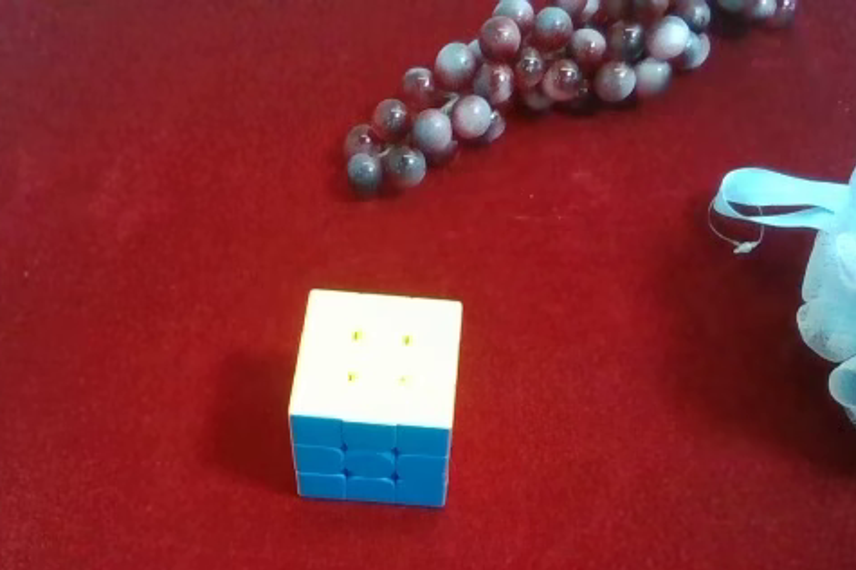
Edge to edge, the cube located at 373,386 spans 5.4 centimetres.
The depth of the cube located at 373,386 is 37.4 centimetres.
